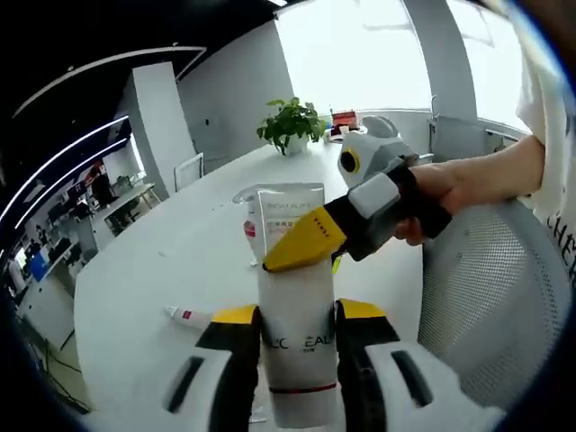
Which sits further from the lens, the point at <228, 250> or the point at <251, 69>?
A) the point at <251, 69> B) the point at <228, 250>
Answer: A
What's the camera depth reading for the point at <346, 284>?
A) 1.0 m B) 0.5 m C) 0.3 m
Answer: C
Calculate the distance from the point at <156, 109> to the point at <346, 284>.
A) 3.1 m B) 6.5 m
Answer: A
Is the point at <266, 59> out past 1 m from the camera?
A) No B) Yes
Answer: B
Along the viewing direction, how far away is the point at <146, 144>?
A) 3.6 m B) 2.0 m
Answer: B
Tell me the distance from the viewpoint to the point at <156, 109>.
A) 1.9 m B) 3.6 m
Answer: A
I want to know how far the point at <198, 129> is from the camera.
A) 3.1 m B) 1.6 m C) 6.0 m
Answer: A
